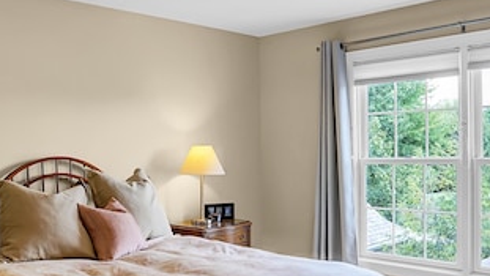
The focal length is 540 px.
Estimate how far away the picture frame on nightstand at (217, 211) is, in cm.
453.5
